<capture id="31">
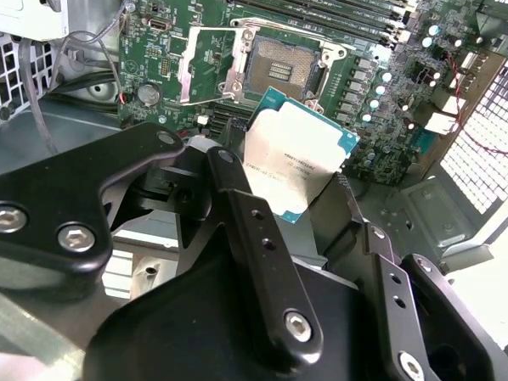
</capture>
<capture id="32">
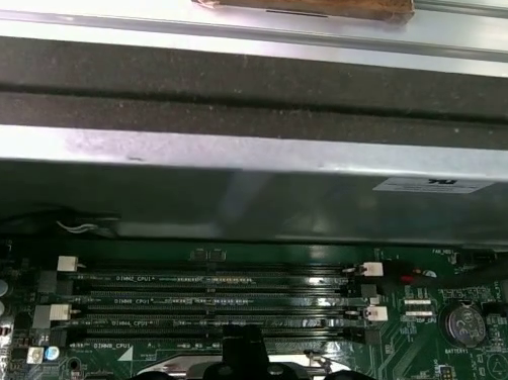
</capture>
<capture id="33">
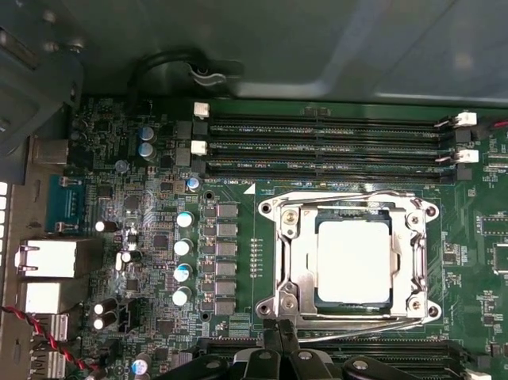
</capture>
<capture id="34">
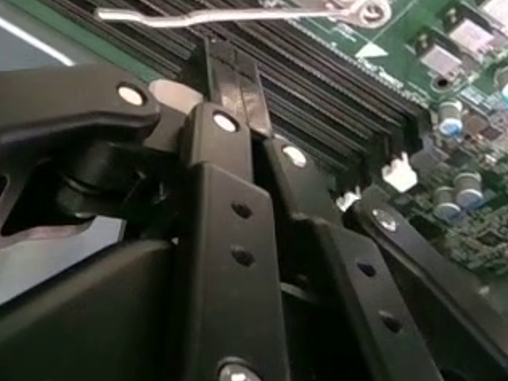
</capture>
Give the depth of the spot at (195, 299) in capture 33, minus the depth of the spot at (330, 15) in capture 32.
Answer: -4.3 inches
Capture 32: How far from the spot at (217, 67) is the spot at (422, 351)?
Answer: 8.0 inches
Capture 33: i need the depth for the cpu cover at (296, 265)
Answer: 6.6 inches
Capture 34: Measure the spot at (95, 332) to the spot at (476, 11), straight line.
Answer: 5.5 inches
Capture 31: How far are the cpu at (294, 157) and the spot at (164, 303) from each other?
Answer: 3.8 inches
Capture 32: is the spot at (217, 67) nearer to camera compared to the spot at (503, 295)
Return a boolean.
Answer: true
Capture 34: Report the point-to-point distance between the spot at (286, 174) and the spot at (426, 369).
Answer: 1.8 inches
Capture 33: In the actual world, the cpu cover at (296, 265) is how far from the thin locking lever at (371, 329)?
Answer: 2.1 inches
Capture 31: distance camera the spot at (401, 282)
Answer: 3.7 inches
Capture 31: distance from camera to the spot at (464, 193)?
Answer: 10.7 inches
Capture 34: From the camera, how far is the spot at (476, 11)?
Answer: 6.8 inches
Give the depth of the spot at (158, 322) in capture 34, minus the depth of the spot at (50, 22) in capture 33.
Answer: -1.4 inches
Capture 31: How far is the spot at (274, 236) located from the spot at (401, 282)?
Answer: 1.6 inches
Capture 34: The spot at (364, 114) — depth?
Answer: 7.9 inches
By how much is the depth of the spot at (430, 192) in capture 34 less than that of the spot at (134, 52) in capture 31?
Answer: 2.7 inches
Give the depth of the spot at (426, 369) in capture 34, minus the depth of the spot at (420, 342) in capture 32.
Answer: -5.0 inches
